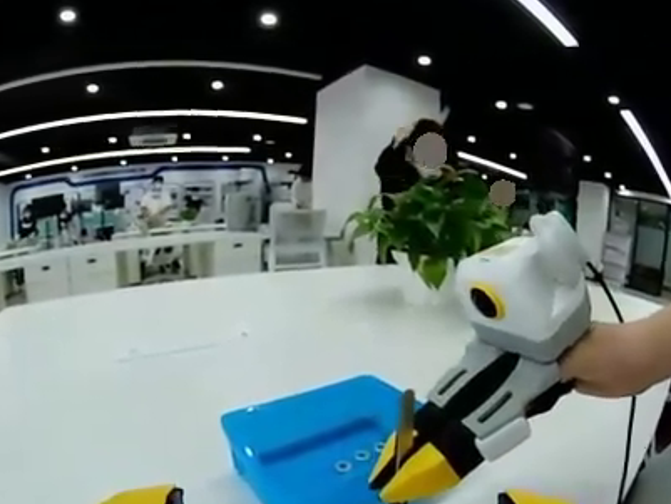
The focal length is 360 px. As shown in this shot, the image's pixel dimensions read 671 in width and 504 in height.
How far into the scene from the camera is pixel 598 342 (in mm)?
175

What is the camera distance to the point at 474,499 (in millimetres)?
225

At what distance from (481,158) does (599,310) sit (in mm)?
4245

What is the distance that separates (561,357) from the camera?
0.177 metres

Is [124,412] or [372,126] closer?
[124,412]

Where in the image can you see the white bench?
[42, 422]

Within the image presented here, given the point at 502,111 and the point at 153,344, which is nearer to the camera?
the point at 153,344

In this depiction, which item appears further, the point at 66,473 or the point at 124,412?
the point at 124,412

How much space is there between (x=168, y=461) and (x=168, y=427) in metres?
0.058

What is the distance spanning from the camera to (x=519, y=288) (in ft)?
0.585

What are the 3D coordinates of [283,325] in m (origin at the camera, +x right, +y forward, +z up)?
(-0.101, 0.672, -0.142)

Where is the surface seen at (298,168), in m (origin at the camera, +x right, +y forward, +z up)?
(-0.546, 5.194, 1.267)

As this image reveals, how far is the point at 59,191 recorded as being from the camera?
13.740 ft

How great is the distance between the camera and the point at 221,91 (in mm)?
4210

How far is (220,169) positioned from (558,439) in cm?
528.6

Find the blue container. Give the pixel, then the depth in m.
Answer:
[310, 447], 0.294 m

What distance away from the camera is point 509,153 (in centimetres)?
445.5

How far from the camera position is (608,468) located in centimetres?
23.3

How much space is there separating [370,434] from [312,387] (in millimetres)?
126
